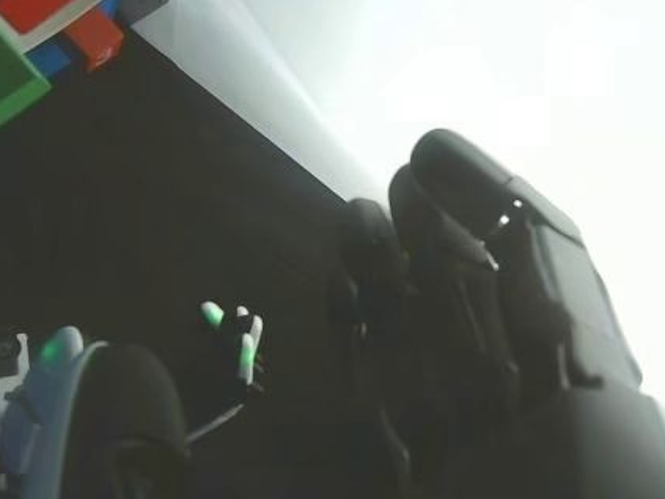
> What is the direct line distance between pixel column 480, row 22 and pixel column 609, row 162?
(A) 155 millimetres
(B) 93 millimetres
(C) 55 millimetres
A
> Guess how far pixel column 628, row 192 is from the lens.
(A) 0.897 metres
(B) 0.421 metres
B
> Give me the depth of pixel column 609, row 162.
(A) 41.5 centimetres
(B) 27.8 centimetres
A
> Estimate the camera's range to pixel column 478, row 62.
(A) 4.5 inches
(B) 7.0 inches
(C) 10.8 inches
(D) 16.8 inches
D
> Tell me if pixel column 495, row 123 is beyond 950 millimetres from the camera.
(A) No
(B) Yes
A
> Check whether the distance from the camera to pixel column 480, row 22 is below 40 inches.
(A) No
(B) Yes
B
